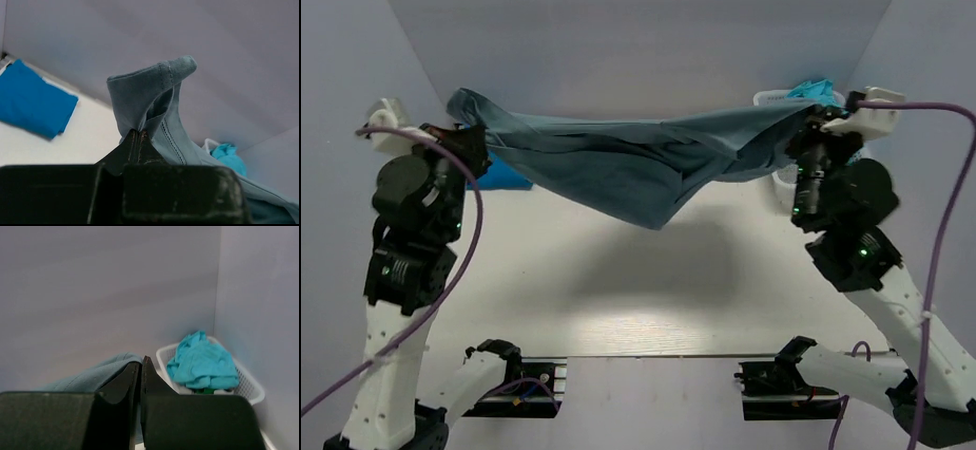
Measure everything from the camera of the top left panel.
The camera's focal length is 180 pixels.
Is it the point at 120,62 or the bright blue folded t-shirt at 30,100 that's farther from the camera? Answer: point at 120,62
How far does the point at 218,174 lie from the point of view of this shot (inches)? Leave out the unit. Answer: 1.3
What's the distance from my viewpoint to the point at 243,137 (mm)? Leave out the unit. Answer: 929
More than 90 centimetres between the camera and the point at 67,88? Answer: No
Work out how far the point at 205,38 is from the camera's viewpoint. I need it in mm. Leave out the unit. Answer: 584
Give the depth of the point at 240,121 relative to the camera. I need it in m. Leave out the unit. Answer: 0.849
